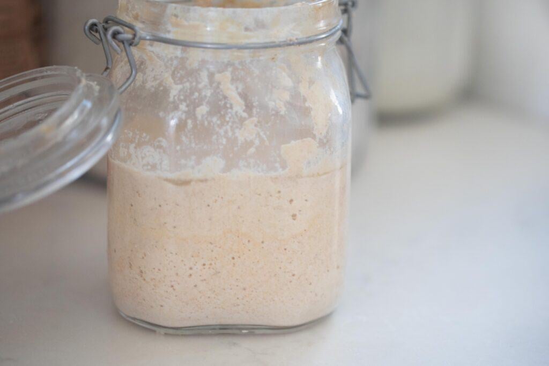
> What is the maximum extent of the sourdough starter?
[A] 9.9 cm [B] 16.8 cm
A
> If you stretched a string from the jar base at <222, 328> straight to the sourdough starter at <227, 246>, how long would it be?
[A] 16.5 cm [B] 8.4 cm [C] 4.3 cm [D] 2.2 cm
C
